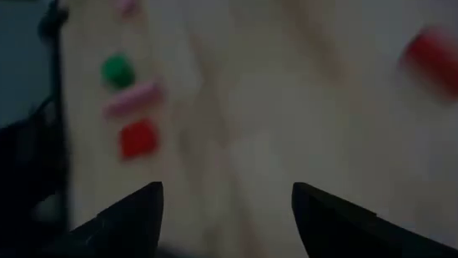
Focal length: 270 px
**The length of the pink bar at x=143, y=94 is what (millimeters)? No need to be exact.**
Around 78 mm, longest side.

**check: width of the red block at x=139, y=132 < 60 mm?**
Yes.

**Tell me if the pink bar at x=143, y=94 is wider than 11 mm.**
Yes.

**Need depth of the pink bar at x=143, y=94 from the camera. In millimeters, please. No need to be exact.**
That's 321 mm.

